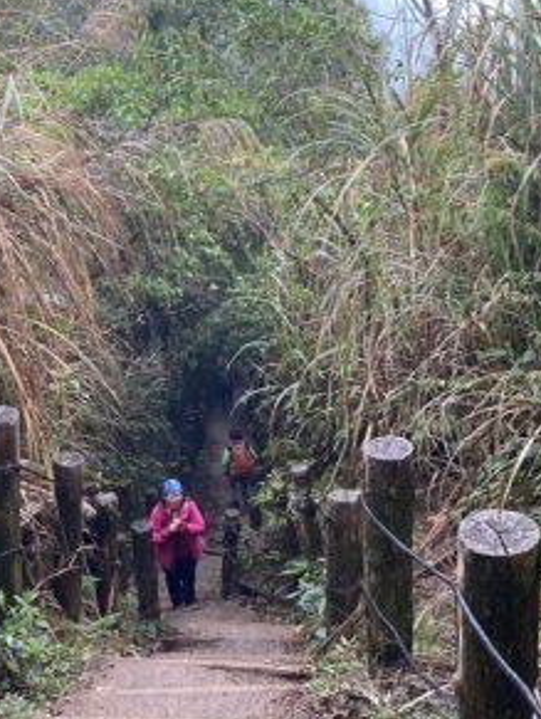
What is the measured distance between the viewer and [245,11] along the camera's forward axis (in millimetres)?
10794

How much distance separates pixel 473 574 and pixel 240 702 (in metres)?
2.09

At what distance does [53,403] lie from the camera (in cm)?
536

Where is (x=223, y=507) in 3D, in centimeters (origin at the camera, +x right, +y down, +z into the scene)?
(-48, 151, 1077)

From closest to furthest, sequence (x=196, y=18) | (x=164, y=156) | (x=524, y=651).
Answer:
(x=524, y=651) → (x=164, y=156) → (x=196, y=18)

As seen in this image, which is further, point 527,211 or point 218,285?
point 218,285

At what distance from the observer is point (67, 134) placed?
6.22 meters

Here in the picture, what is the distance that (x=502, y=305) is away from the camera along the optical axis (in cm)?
427

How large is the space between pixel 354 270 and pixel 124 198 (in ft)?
10.9

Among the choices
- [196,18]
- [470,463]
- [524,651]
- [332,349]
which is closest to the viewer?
[524,651]

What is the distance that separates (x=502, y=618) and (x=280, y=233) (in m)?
5.19

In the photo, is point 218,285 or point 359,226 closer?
point 359,226

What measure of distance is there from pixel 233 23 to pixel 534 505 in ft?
28.0

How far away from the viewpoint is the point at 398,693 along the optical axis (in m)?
3.35

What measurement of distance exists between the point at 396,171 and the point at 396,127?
244 mm

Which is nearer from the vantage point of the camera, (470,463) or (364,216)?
(470,463)

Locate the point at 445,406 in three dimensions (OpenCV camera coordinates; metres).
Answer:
(0.70, 0.19, 4.33)

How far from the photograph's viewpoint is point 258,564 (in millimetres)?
8715

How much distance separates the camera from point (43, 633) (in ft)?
13.9

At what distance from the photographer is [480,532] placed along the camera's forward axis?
213cm

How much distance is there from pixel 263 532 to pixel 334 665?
16.7 feet

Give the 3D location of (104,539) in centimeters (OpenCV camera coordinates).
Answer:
(-100, 109, 635)

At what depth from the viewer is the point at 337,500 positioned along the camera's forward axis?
4.41 m
